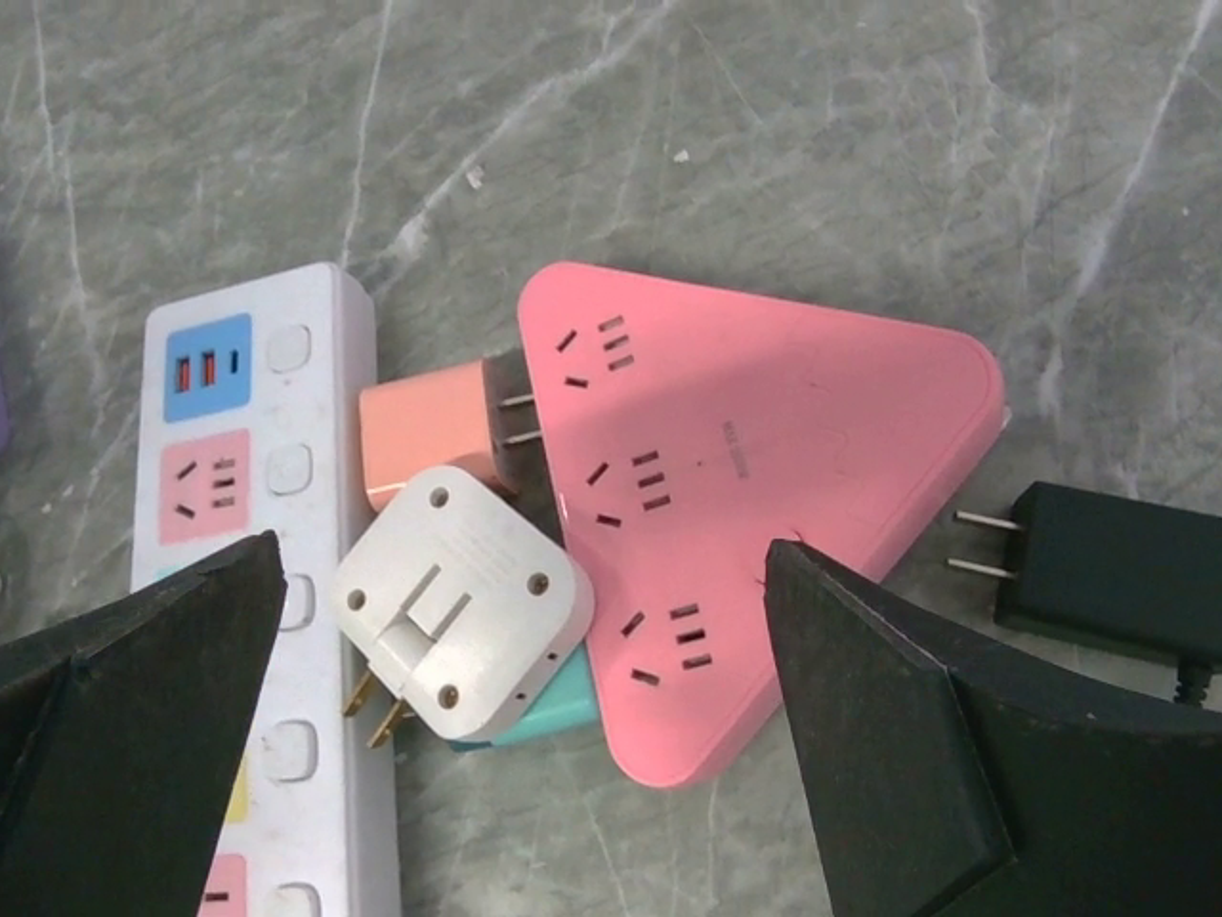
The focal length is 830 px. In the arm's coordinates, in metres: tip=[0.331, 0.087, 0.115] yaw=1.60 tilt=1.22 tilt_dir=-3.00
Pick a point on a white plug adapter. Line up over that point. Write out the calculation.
White plug adapter: pixel (461, 593)
Going straight down, the gripper lands at: (619, 614)
Offset right in the picture ≈ -0.039 m
Offset up in the picture ≈ 0.005 m
Picture right, in the arm's axes = (cos(yaw), sin(yaw)) = (cos(1.60), sin(1.60)) = (-0.029, 1.000)
Picture up, in the arm's axes = (-sin(yaw), cos(yaw)) = (-1.000, -0.029)
Move = offset right × picture right + offset up × picture up = -0.039 × (-0.029, 1.000) + 0.005 × (-1.000, -0.029) = (-0.004, -0.039) m
Target = tip + move = (0.331, 0.087) + (-0.004, -0.039) = (0.327, 0.048) m
Length of the move = √((-0.004)² + (-0.039)²) = 0.039 m
Lined up to begin with (within 0.02 m)? 0.039 ≥ 0.02, so no
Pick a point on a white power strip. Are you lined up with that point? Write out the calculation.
White power strip: pixel (258, 348)
Going straight down, the gripper lands at: (619, 614)
Offset right in the picture ≈ -0.118 m
Offset up in the picture ≈ 0.091 m
Picture right, in the arm's axes = (cos(yaw), sin(yaw)) = (cos(1.60), sin(1.60)) = (-0.029, 1.000)
Picture up, in the arm's axes = (-sin(yaw), cos(yaw)) = (-1.000, -0.029)
Move = offset right × picture right + offset up × picture up = -0.118 × (-0.029, 1.000) + 0.091 × (-1.000, -0.029) = (-0.088, -0.121) m
Target = tip + move = (0.331, 0.087) + (-0.088, -0.121) = (0.243, -0.034) m
Length of the move = √((-0.088)² + (-0.121)²) = 0.150 m
Lined up (within 0.02 m)? 0.150 ≥ 0.02, so no
